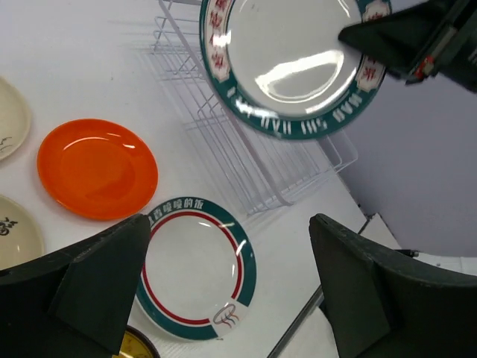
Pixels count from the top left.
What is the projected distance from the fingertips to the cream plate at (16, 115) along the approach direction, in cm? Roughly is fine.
About 21 cm.

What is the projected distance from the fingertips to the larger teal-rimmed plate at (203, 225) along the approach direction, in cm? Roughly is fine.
About 15 cm.

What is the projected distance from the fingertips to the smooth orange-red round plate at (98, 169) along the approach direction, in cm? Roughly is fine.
About 18 cm.

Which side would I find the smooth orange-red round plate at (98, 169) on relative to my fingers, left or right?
The smooth orange-red round plate at (98, 169)? left.

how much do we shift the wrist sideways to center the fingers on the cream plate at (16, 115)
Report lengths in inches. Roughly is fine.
I'd say 11 in left.

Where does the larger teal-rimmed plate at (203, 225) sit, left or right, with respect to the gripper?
The larger teal-rimmed plate at (203, 225)? left.

